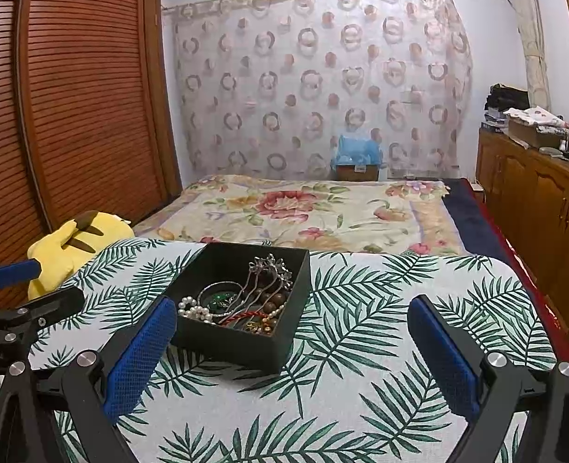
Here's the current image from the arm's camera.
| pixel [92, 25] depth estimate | 73.1 cm |
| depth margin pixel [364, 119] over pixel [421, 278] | 161.3 cm |
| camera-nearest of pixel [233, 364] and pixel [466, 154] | pixel [233, 364] |
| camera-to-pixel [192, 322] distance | 23.4 cm |
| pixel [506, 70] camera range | 140.6 cm |
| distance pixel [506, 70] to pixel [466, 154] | 80.0 cm |
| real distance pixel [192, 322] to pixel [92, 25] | 124.8 cm |
